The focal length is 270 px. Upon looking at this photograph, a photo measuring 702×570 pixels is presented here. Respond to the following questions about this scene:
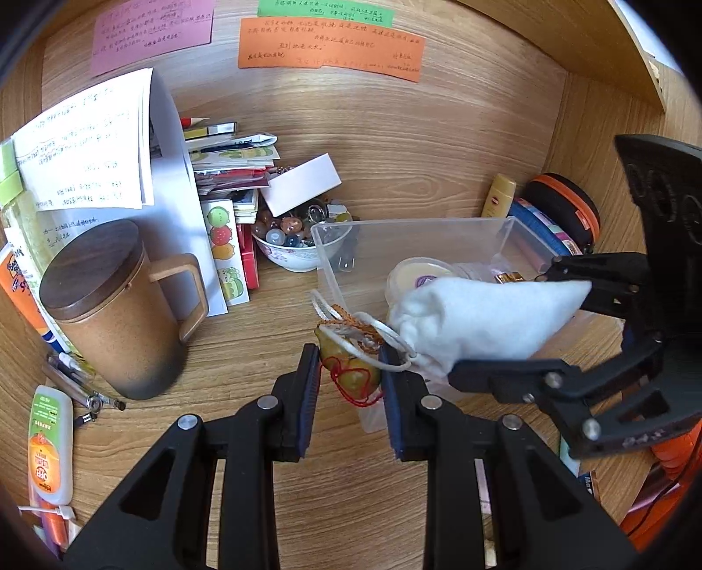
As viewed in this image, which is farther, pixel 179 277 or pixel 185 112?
pixel 185 112

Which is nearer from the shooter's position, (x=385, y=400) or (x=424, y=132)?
(x=385, y=400)

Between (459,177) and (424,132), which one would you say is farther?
(459,177)

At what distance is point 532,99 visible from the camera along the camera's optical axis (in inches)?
11.51

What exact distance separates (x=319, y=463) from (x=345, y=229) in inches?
7.50

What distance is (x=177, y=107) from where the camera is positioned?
0.19 meters

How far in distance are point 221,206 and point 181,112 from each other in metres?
0.15

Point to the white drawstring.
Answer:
(349,349)

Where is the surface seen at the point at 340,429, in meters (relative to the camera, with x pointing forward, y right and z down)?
(0.171, -0.007, 0.104)

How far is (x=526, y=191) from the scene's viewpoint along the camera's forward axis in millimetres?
395

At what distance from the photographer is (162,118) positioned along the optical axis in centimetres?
9.9

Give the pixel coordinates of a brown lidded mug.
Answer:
(114, 307)

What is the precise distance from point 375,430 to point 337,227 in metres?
0.17

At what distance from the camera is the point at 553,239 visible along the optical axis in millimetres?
310

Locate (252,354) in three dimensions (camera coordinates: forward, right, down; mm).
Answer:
(209, -81, 60)

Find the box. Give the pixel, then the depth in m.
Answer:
(421, 233), 0.261 m

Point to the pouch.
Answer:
(483,320)

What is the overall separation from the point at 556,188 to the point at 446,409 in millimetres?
448

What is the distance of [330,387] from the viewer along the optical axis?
0.20 metres

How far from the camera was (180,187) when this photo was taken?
0.473 feet

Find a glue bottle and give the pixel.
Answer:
(48, 443)

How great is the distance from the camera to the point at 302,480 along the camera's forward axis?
139 mm
